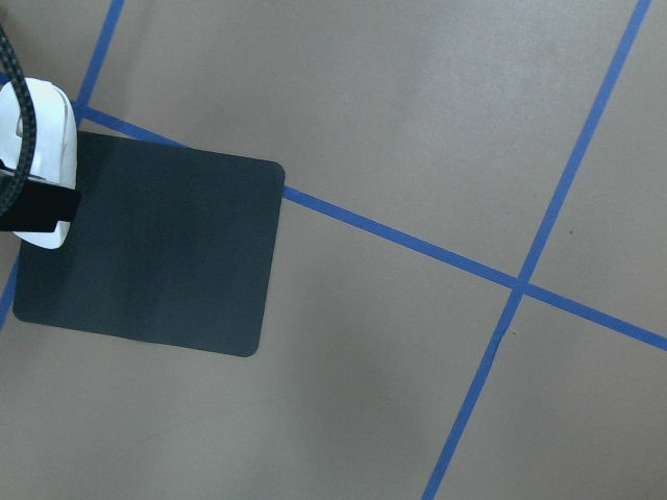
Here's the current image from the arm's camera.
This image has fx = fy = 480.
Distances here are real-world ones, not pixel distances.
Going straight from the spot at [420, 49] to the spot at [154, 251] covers 274 millimeters.
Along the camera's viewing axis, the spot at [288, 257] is 400 millimeters out.
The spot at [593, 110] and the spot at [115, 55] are 394 millimeters apart.
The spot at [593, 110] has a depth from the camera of 393 millimeters.
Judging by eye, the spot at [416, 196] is 397 millimeters from the camera.
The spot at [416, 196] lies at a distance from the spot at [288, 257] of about 118 millimeters.
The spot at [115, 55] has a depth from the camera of 393 millimeters.
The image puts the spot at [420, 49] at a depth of 391 millimeters.
